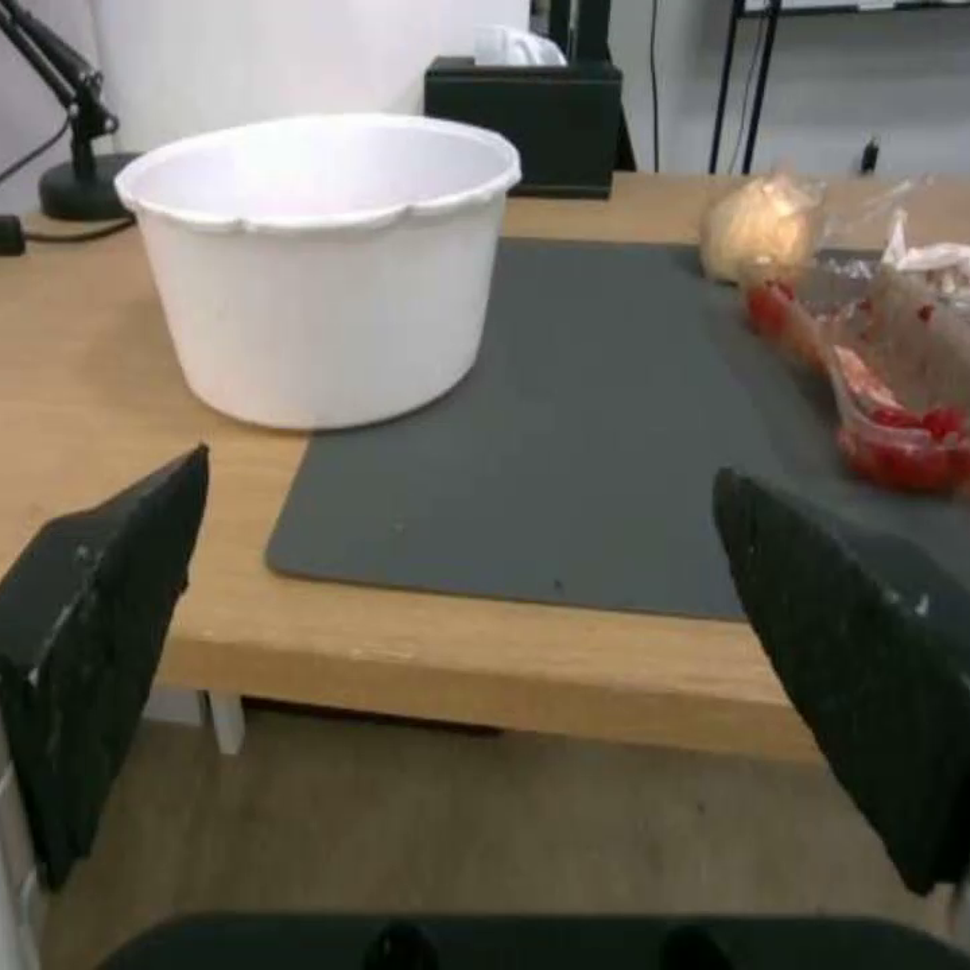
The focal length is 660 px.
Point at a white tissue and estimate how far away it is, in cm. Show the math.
Location: (500, 45)
Edge pixels: (474, 45), (555, 45)
Size in pixels = 555 - 474 = 81 px
Physical size ≈ 8.7 cm
Depth = focal length · physical size / size in pixels = 660 · 8.7 / 81 = 70.9 cm
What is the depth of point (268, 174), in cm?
47.4
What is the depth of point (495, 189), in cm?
32.9
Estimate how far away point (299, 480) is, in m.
0.326
